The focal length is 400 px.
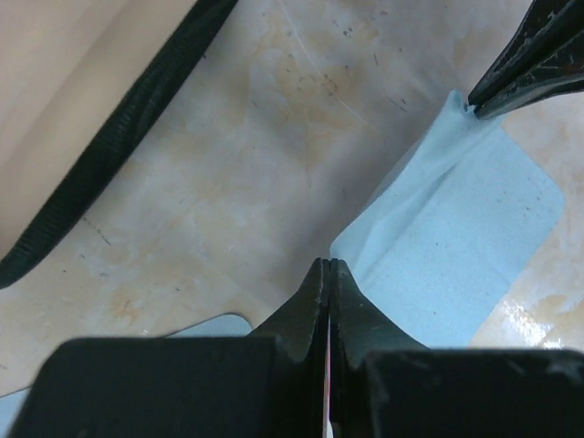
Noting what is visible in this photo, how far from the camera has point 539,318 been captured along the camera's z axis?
20.4cm

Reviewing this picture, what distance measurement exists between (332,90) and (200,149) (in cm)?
6.6

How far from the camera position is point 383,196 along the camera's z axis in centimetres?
17.3

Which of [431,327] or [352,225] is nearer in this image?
[352,225]

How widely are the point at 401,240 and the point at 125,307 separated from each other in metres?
0.13

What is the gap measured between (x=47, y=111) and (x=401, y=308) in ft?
0.59

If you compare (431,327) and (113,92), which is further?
(431,327)

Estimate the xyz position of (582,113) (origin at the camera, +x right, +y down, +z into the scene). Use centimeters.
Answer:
(15.9, -5.8, 20.0)

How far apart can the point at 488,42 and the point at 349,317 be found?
17.5 centimetres

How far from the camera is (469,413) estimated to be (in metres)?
0.03

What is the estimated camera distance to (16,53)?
168mm

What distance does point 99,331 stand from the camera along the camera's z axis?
178 mm

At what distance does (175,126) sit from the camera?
177 millimetres

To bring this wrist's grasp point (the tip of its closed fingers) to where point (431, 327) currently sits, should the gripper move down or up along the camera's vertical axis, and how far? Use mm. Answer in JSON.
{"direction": "down", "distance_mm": 36}

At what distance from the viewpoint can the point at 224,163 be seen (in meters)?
0.18

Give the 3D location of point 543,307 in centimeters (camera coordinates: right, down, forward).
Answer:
(13.9, 4.9, 20.4)

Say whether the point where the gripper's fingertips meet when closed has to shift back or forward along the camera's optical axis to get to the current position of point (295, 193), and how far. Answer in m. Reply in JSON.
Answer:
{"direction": "forward", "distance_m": 0.036}

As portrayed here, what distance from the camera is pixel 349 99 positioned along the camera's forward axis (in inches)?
7.27

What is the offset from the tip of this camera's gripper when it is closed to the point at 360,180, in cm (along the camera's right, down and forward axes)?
(1.9, -3.8, 3.9)

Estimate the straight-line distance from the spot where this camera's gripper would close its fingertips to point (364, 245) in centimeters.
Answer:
3.9

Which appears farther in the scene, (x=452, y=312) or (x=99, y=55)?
(x=452, y=312)

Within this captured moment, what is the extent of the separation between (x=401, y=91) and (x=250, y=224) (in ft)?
0.32

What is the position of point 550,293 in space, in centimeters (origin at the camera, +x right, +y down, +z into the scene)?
(14.3, 4.1, 20.4)

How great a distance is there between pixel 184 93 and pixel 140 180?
0.04 meters

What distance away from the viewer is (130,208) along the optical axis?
176 millimetres
